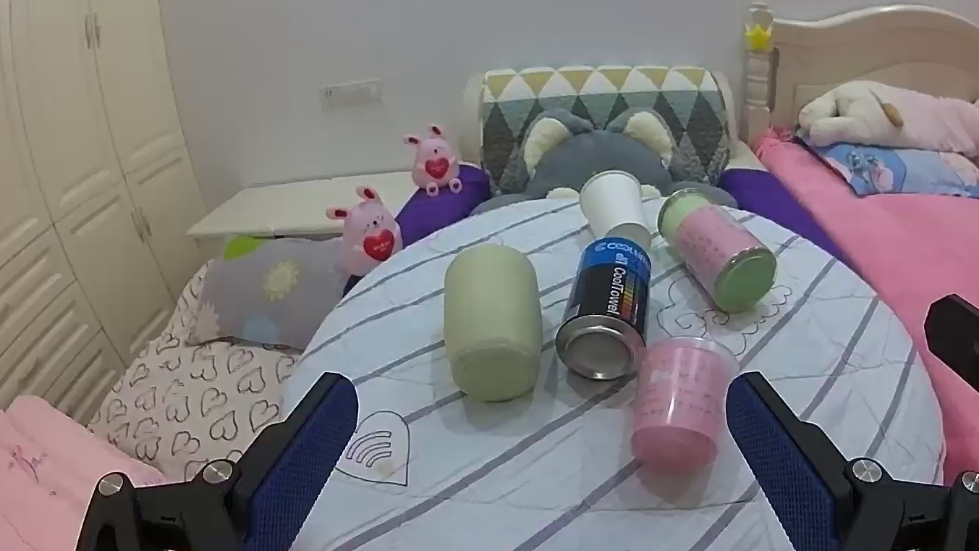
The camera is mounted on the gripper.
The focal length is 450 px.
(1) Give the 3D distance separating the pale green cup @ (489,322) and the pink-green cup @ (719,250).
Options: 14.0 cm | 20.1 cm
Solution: 20.1 cm
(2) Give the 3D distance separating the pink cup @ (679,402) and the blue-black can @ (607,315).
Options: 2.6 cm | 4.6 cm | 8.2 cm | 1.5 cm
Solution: 8.2 cm
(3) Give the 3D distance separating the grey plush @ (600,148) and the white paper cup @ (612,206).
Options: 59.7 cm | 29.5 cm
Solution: 59.7 cm
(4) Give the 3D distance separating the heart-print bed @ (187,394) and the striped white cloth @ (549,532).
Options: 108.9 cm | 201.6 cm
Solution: 108.9 cm
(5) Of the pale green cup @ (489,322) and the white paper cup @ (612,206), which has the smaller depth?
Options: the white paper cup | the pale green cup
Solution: the pale green cup
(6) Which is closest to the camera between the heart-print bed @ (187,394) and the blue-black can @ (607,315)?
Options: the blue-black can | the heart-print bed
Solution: the blue-black can
